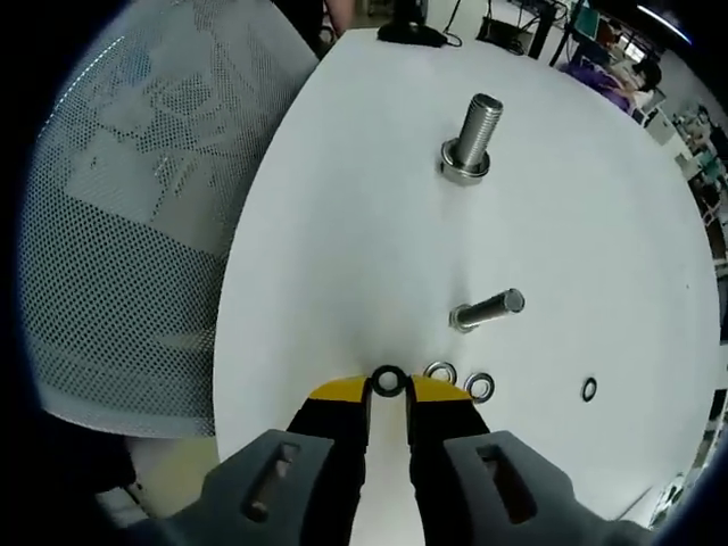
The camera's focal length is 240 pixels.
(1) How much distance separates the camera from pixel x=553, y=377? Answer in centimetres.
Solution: 12.1 cm.
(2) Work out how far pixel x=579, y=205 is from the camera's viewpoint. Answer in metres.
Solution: 0.159 m.
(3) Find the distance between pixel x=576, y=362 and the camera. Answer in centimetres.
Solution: 12.2 cm.
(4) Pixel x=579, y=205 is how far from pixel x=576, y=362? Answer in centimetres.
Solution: 14.0 cm.
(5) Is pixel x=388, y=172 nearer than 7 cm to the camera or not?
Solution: No.
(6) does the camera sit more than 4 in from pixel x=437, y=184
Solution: Yes.
